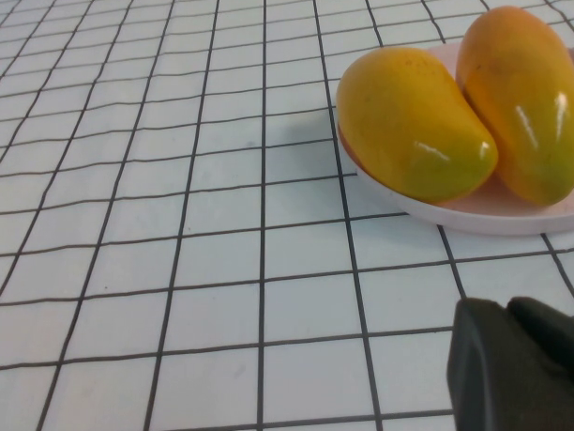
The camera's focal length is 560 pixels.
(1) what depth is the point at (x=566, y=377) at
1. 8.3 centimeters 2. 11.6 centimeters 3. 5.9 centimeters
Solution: 1.
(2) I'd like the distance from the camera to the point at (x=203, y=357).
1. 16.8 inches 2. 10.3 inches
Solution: 2.
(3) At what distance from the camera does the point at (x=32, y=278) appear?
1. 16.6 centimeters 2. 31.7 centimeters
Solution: 2.
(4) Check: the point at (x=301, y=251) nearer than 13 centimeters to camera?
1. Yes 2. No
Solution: 2.
